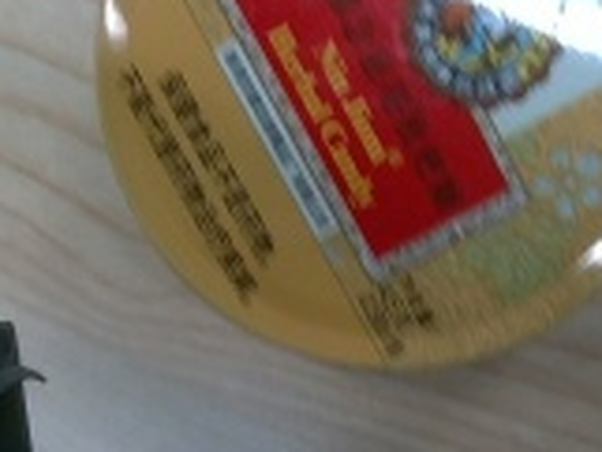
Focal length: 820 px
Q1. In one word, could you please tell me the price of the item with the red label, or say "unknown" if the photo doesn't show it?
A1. Unknown

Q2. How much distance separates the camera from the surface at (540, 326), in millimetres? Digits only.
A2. 96

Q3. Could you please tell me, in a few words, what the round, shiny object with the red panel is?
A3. A tin of herbal candy

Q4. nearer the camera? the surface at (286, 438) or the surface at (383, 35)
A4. surface at (383, 35)

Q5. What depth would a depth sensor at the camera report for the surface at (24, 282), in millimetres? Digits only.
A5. 126

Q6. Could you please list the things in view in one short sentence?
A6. A round gold herbal candy tin and part of a dark object at the left edge are on a pale wood-grain surface.

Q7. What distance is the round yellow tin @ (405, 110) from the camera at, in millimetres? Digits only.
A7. 94

